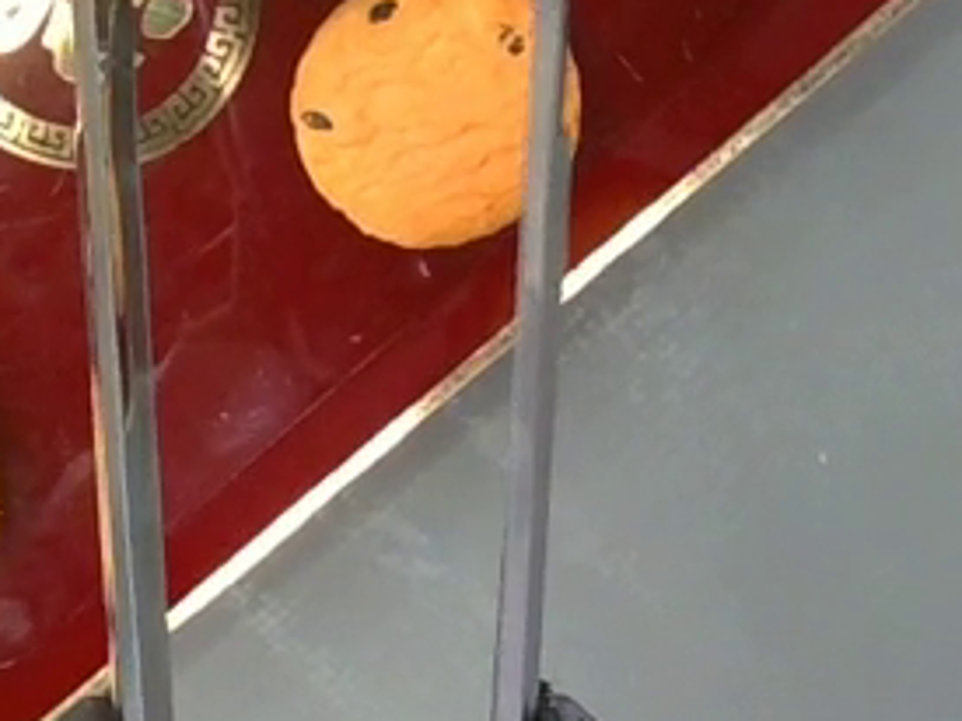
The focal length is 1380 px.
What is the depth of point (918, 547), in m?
0.247
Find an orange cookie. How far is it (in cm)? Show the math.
Pixel: (411, 92)
Opposite edges: (291, 100), (525, 115)
Size in the image = sqrt((525 - 291)^2 + (115 - 100)^2) = 234 px
True size: about 3.5 cm
Depth = focal length * true size / size in the image = 1380 * 3.5 / 234 = 20.6 cm
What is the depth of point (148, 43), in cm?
20.9
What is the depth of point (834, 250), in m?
0.225
